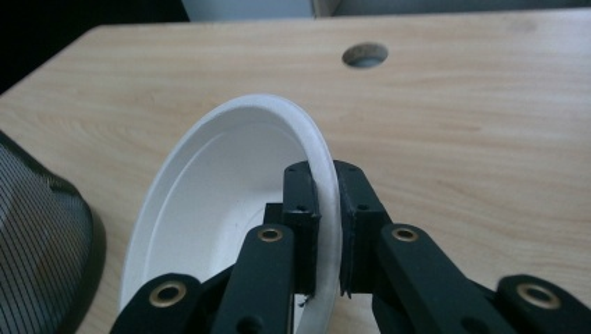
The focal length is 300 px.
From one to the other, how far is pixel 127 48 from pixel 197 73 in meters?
0.202

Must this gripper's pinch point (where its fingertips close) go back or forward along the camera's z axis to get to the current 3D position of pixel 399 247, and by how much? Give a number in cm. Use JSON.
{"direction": "back", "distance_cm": 4.7}

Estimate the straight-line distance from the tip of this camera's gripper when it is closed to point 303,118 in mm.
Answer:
31

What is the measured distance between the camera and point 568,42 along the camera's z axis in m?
0.278

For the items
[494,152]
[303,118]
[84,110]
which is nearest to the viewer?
[303,118]

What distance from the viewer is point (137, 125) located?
350 millimetres

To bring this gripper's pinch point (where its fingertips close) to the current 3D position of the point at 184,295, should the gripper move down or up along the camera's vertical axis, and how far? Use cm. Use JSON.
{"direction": "down", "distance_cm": 1.8}

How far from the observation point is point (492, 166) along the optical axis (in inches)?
8.51

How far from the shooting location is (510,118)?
0.238 meters

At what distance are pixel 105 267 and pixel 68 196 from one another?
63 mm

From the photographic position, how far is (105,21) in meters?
1.407

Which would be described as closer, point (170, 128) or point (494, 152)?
point (494, 152)

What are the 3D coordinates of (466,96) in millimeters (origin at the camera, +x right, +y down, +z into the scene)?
(150, -61, 263)

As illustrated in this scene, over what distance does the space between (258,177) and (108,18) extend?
1.647 metres

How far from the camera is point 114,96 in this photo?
0.406 m

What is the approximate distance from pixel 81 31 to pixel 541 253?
174.0 centimetres

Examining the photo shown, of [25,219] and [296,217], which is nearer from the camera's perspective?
[296,217]

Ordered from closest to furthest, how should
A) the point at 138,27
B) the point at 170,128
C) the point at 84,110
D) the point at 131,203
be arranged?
the point at 131,203 → the point at 170,128 → the point at 84,110 → the point at 138,27

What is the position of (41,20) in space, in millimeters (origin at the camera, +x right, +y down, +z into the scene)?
(-1028, -595, 1221)

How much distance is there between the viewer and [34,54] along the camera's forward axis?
4.019ft

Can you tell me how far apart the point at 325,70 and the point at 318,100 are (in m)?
0.051

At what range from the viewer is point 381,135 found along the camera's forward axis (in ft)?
0.844

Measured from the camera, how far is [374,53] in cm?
33.5

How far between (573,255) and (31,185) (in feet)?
1.104

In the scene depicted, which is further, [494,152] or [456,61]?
[456,61]

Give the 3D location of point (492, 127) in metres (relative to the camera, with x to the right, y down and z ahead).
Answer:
(0.156, -0.031, 0.237)

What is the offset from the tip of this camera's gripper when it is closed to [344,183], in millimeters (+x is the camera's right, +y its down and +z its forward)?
(6, -2, -20)
